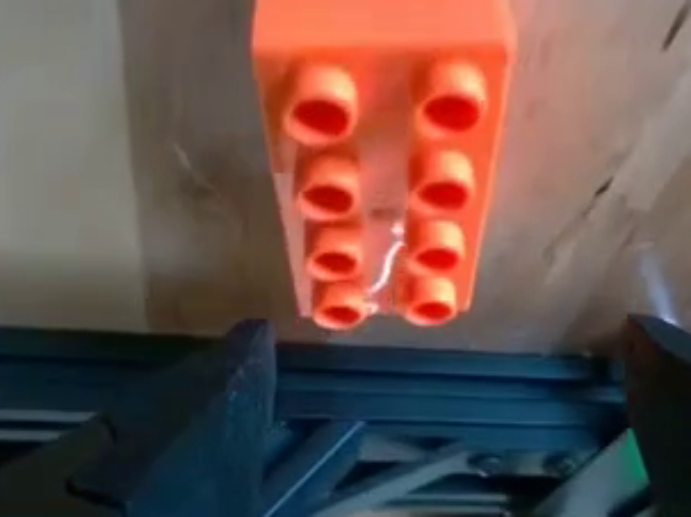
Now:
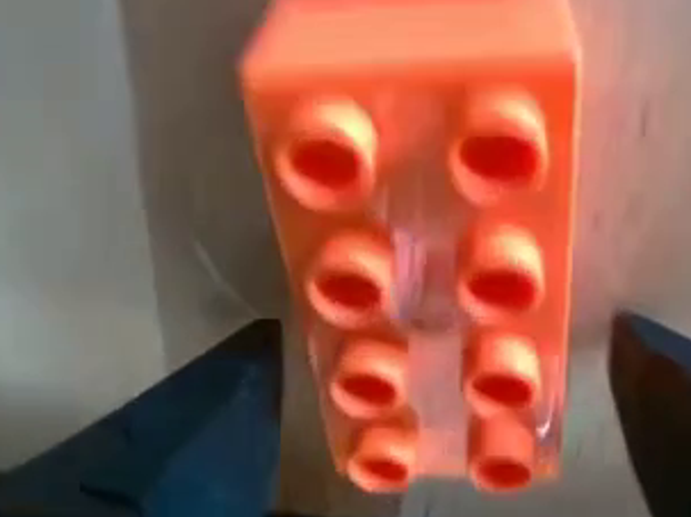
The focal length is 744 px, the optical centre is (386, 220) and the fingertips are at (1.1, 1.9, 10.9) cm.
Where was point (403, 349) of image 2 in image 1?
[361, 230]
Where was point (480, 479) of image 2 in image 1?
[413, 315]
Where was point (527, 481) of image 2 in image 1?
[448, 315]
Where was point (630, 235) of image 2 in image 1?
[528, 128]
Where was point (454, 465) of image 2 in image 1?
[394, 307]
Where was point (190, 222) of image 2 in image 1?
[166, 125]
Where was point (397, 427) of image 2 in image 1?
[355, 283]
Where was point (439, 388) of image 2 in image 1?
[385, 254]
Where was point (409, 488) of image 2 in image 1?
[359, 325]
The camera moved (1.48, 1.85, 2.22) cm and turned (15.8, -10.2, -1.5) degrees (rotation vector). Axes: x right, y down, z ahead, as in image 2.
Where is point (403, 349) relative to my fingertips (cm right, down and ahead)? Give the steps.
Same point in image 1: (361, 230)
Lens distortion: small
Corrected for the turn = (361, 230) rotated by (-15.8, 10.2, 1.5) degrees = (494, 444)
Parallax in y = 444 - 349 = 95 px
Pixels from centre = 444 - 220 = 224 px
Depth = (focal length * move down - pixels from centre * move ahead) / parallax = (744 * 1.85 - 224 * 2.22) / 95 = (1376.4 - 497.28) / 95 = 879.12 / 95 = 9.3 cm
Right of the camera = (x - centre x) * depth / focal length = (403 - 386) * 9.3 / 744 = 0.2 cm
Down from the camera = (y - centre y) * depth / focal length = (349 - 220) * 9.3 / 744 = 1.6 cm
From the fingertips = (right, down, depth) - fingertips = (0.2, 1.6, 9.3) - (1.1, 1.9, 10.9) = (-0.9, -0.3, -1.6) cm
Would closing now pinch that exact spot? yes
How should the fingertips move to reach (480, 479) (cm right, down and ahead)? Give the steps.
Same point in image 1: (413, 315)
Lens distortion: small
Corrected for the turn = (413, 315) rotated by (-15.8, 10.2, 1.5) degrees = (551, 545)
Parallax in x = 551 - 480 = 71 px
Pixels from centre = 551 - 386 = 165 px
Depth = (focal length * move right - pixels from centre * move ahead) / parallax = (744 * 1.48 - 165 * 2.22) / 71 = (1101.12 - 366.3) / 71 = 734.82 / 71 = 10.3 cm
Right of the camera = (x - centre x) * depth / focal length = (480 - 386) * 10.3 / 744 = 1.3 cm
Down from the camera = (y - centre y) * depth / focal length = (479 - 220) * 10.3 / 744 = 3.6 cm
From the fingertips = (right, down, depth) - fingertips = (1.3, 3.6, 10.3) - (1.1, 1.9, 10.9) = (0.2, 1.7, -0.6) cm
Would closing now pinch that exact spot? maybe
